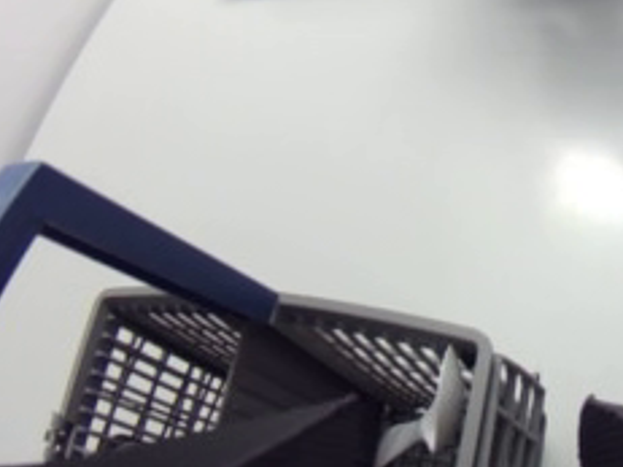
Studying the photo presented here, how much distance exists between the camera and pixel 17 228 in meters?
0.107

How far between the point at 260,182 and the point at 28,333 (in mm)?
222

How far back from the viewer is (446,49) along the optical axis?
36.4 cm

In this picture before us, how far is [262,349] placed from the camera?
0.181 metres

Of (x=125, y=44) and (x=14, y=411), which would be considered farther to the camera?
(x=125, y=44)

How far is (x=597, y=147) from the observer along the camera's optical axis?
28.3 centimetres

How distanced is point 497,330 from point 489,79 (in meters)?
0.154

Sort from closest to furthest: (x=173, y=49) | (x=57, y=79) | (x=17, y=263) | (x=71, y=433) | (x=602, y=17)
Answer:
(x=17, y=263), (x=71, y=433), (x=602, y=17), (x=173, y=49), (x=57, y=79)

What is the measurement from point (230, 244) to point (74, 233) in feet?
0.820

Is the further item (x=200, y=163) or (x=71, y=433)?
(x=200, y=163)

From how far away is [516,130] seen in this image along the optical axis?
0.311 m

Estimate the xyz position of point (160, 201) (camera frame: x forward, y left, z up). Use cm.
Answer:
(42.1, 10.7, 2.3)

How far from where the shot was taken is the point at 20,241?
0.107 meters

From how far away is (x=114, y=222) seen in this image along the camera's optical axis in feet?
0.419

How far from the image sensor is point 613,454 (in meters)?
0.083

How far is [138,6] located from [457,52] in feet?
1.287

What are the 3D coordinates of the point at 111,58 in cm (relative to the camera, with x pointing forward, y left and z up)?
(57.3, 20.6, 17.1)

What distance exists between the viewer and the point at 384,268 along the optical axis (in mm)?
308

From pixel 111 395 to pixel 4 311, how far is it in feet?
1.027

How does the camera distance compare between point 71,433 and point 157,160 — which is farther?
point 157,160

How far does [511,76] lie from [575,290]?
0.457 feet

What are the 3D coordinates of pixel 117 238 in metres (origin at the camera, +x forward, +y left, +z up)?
(0.129, 0.043, -0.001)

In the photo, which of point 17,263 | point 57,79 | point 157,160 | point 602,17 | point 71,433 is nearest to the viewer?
point 17,263
